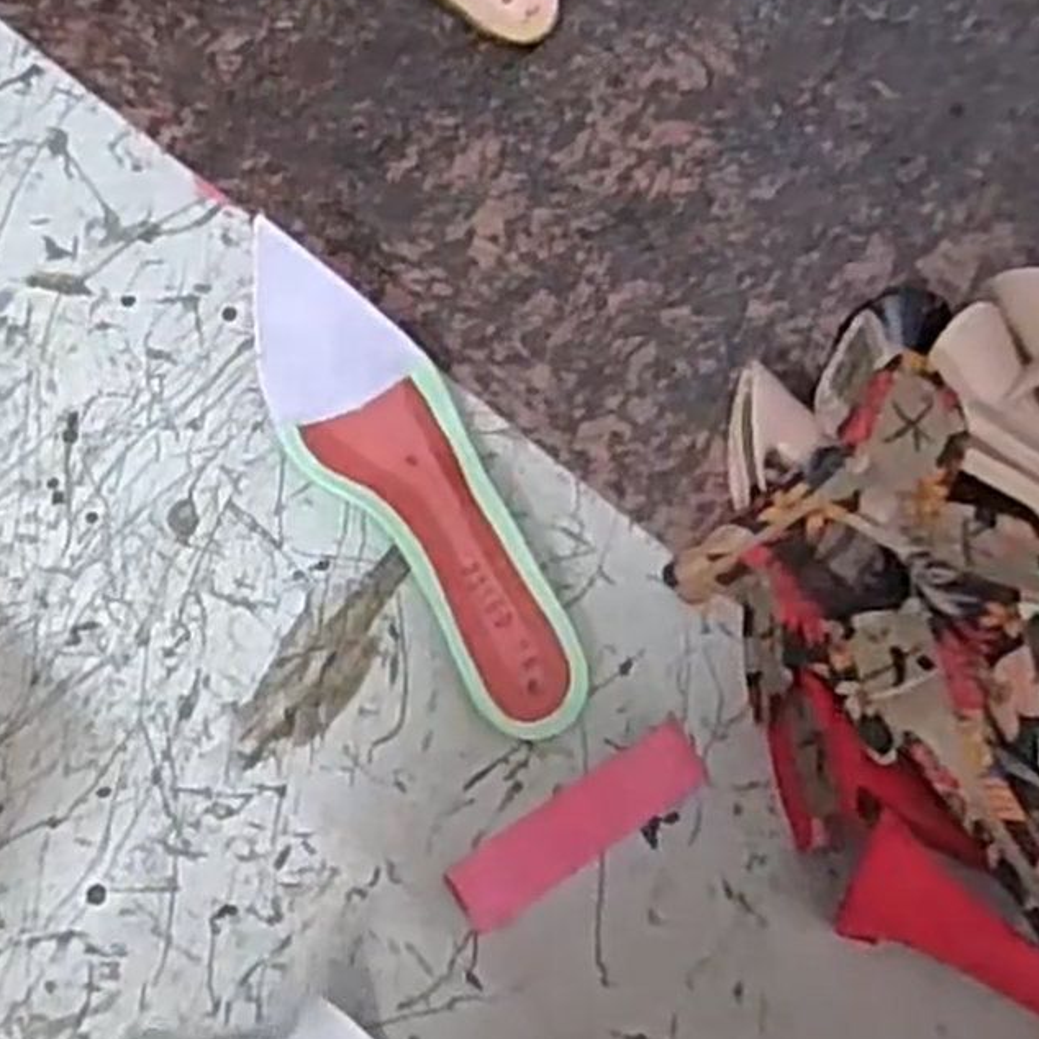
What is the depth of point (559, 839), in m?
0.528
